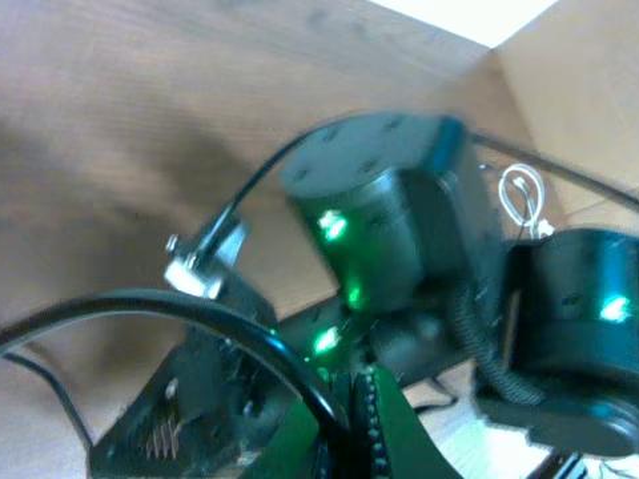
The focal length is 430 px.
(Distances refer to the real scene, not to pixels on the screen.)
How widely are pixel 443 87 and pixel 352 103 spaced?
10.38 inches

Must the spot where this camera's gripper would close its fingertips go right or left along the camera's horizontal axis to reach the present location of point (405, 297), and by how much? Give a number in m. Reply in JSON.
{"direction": "right", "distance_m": 0.026}

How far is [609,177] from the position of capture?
0.79 meters

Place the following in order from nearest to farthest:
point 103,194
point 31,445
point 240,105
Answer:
point 31,445
point 103,194
point 240,105

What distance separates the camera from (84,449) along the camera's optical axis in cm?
27.8

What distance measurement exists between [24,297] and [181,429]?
0.18 m

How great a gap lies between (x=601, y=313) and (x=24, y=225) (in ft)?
1.11

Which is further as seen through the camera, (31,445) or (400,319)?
(31,445)

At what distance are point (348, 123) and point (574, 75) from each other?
0.87 metres

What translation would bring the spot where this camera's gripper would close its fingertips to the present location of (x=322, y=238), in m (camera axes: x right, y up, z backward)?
(-0.005, 0.034, -0.049)

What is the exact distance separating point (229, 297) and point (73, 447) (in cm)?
15.0

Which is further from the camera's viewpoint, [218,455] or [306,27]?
[306,27]

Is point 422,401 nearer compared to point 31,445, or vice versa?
point 31,445

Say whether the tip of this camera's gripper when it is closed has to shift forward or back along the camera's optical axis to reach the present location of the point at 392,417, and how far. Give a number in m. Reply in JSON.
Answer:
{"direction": "back", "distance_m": 0.025}

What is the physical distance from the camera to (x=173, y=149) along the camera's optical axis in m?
0.39

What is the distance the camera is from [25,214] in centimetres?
30.6

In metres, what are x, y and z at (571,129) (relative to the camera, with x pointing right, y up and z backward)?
(0.508, 0.221, -0.830)

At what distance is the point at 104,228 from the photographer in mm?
333

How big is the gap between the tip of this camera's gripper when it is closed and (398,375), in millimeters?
93

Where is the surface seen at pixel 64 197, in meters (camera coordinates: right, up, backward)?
(-0.183, 0.030, -0.325)

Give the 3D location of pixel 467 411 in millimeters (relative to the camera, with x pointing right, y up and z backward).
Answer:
(174, -202, -492)

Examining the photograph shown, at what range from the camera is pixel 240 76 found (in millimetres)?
468

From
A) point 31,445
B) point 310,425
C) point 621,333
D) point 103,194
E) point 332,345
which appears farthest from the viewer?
point 103,194

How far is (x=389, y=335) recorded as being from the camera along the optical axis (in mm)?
177

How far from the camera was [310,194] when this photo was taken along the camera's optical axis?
0.13m

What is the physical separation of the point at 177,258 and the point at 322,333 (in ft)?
0.33

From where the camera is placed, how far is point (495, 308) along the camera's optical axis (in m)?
0.16
